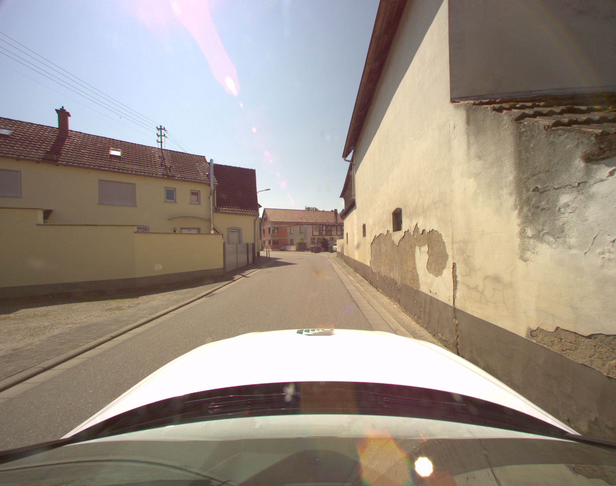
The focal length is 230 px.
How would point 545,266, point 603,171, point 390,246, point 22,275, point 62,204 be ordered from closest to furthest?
point 603,171, point 545,266, point 390,246, point 22,275, point 62,204

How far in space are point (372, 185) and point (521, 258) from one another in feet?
18.1

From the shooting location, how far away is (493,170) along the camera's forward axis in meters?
2.18

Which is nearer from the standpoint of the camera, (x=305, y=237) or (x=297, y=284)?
(x=297, y=284)

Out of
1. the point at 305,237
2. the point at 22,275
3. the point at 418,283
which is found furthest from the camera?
the point at 305,237

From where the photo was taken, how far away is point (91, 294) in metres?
7.67

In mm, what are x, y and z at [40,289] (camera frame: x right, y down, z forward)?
(-8944, 1559, 7587)

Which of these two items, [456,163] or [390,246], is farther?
[390,246]

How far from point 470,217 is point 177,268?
10583 millimetres

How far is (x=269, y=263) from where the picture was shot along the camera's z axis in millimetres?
18598

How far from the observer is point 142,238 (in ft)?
28.9

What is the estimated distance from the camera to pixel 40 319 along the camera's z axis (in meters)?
5.23

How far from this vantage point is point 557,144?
5.33 ft

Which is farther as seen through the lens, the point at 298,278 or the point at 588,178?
the point at 298,278

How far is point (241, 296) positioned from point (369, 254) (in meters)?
4.37

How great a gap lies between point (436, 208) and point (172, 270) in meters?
10.2

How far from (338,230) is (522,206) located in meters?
52.0

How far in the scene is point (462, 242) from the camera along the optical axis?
2.66 metres

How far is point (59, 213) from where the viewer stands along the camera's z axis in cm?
1203

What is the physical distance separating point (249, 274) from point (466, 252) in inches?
432

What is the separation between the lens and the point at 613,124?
5.58 feet

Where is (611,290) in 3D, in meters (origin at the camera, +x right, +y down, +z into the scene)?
(1.77, 0.28, 1.37)

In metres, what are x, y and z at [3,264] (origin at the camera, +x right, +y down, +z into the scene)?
(-9.68, 0.71, 7.23)
